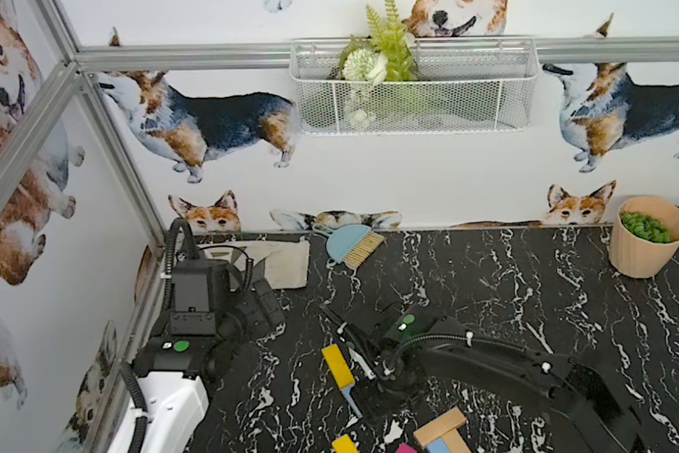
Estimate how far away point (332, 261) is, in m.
1.191
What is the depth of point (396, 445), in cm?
92.6
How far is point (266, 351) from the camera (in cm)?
104.4
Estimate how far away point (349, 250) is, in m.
1.195
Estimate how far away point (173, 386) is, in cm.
53.5
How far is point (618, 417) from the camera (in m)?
0.588
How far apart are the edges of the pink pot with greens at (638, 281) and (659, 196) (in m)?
0.176
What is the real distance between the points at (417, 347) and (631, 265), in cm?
65.1
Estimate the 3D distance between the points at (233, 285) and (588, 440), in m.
0.814
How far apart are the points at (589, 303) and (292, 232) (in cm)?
66.1
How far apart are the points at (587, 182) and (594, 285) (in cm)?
22.9
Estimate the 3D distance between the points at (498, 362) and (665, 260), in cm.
65.8
